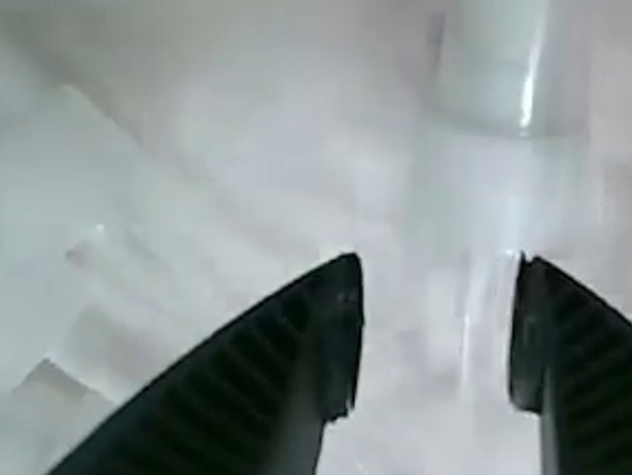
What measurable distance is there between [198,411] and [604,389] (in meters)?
0.044

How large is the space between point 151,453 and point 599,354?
5.0cm

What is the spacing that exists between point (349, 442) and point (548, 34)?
0.267ft

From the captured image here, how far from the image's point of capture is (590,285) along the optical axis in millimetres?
163

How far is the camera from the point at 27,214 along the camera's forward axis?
6.16 inches

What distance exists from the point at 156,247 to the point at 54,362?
0.030 meters

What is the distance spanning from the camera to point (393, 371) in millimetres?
173

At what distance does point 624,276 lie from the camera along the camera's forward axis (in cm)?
16.3

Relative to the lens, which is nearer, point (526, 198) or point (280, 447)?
point (280, 447)

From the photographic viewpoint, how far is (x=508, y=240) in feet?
0.513

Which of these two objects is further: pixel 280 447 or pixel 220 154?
pixel 220 154

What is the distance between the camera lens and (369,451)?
181mm

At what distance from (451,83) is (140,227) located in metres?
0.053

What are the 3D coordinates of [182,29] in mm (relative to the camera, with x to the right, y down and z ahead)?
(-19, -29, 144)

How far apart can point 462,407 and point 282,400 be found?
0.072m

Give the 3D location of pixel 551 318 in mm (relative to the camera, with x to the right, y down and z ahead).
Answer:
(29, 10, 121)

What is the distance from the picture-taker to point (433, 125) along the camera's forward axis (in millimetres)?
149

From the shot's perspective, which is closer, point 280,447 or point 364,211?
point 280,447

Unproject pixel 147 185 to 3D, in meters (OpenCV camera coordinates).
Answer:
(-0.025, -0.008, 0.156)

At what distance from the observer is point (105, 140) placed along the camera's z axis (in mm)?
153

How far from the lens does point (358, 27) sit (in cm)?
14.3
